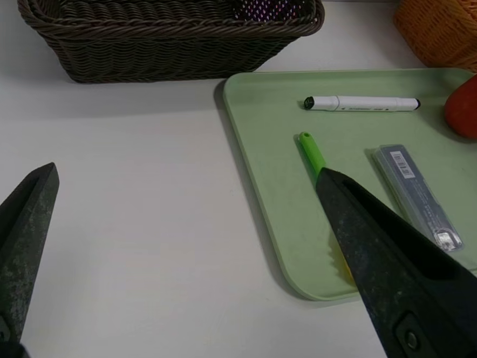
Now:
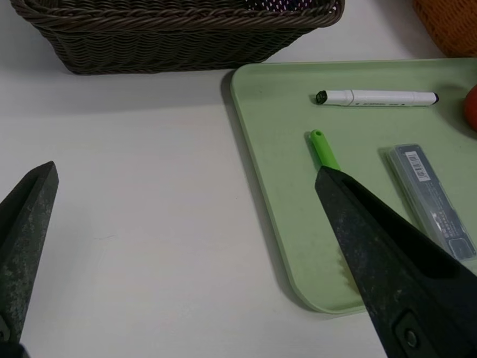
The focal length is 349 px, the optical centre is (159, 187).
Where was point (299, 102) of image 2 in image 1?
[288, 107]
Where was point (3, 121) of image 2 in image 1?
[10, 125]
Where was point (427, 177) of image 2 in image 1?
[411, 175]
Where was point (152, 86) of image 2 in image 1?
[150, 93]
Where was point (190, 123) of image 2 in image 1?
[185, 127]
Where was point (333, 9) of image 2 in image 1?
[314, 20]
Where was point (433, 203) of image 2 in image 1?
[418, 198]
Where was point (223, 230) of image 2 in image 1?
[217, 224]
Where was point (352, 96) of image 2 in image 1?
[338, 102]
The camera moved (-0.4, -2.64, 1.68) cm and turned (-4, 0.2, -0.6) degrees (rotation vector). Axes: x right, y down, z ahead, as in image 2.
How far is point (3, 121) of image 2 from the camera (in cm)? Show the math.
Same point in image 1: (10, 125)
Lens distortion: small
Corrected for the turn = (10, 125) rotated by (4, -0.2, 0.6) degrees = (7, 98)
Shift in y = 98 - 121 = -23 px
Pixels from centre = 98 - 187 = -89 px
Depth = (focal length · move down - pixels from centre · move ahead) / shift = (349 · (-2.64) - (-89) · 1.68) / (-23) = (-921.36 - (-149.52)) / (-23) = -771.84 / (-23) = 33.6 cm
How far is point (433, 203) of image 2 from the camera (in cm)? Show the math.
Same point in image 1: (418, 198)
Lens distortion: small
Corrected for the turn = (418, 198) rotated by (4, -0.2, 0.6) degrees = (416, 176)
Shift in y = 176 - 203 = -27 px
Pixels from centre = 176 - 187 = -11 px
Depth = (focal length · move down - pixels from centre · move ahead) / shift = (349 · (-2.64) - (-11) · 1.68) / (-27) = (-921.36 - (-18.48)) / (-27) = -902.88 / (-27) = 33.4 cm
